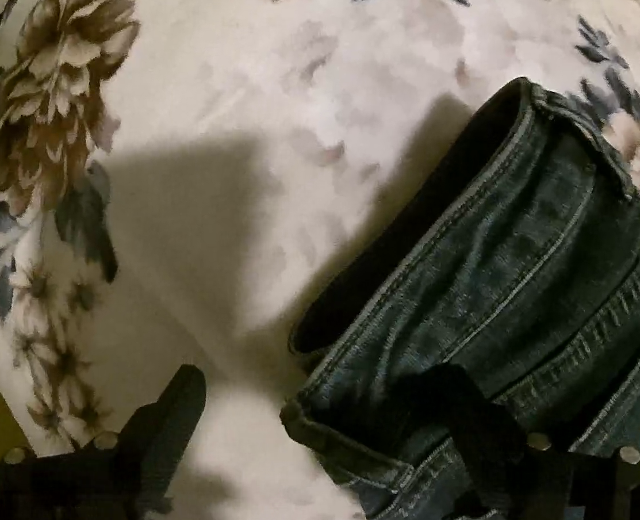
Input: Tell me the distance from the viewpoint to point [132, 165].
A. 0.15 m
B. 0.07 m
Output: A
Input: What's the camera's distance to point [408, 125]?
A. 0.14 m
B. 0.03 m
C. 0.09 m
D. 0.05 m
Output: A
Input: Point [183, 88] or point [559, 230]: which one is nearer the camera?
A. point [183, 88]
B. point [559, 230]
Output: B
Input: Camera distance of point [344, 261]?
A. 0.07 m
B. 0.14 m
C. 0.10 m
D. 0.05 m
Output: B
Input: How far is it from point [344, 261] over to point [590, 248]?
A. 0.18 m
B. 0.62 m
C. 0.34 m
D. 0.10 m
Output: D
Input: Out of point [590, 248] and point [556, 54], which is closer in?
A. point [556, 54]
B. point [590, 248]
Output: B
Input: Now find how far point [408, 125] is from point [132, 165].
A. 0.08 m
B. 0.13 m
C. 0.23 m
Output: B
